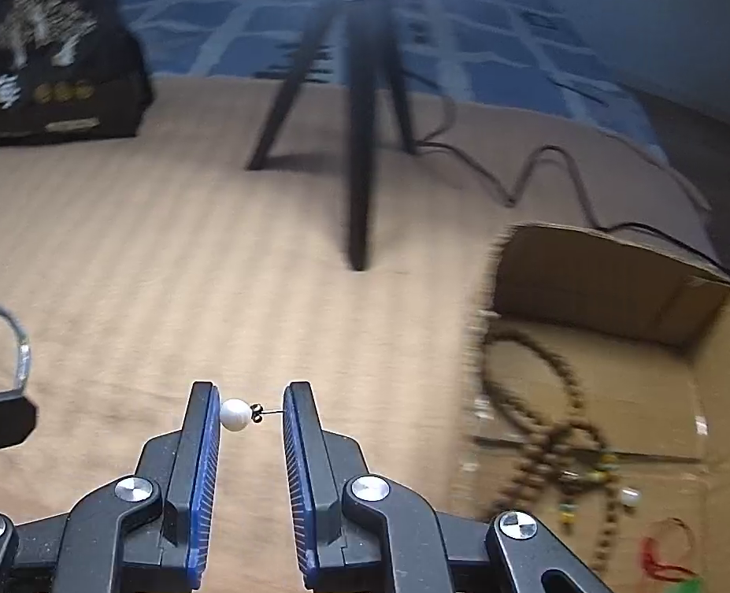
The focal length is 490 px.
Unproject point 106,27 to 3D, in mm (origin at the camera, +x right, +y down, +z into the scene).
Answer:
(-189, -210, 292)

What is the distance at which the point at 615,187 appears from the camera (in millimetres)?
382

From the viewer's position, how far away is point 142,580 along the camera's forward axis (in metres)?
0.062

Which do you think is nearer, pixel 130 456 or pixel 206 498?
pixel 206 498

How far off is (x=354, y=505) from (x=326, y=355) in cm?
17.1

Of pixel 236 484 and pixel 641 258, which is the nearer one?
pixel 236 484

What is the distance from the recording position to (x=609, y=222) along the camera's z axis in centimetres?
34.7

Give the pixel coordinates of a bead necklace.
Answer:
(545, 442)

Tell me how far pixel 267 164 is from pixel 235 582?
281 millimetres

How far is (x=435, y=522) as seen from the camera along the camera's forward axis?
7.6cm

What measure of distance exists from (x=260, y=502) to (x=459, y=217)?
0.735ft

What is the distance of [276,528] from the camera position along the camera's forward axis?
0.188 m

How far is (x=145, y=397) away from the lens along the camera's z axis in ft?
0.714

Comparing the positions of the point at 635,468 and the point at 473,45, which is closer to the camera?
the point at 635,468

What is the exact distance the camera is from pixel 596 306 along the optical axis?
0.254 metres

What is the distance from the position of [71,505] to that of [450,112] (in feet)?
1.370

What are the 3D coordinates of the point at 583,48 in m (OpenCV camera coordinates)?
(0.380, -0.385, 0.661)

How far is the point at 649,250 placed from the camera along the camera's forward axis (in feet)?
0.742

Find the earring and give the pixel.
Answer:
(235, 414)
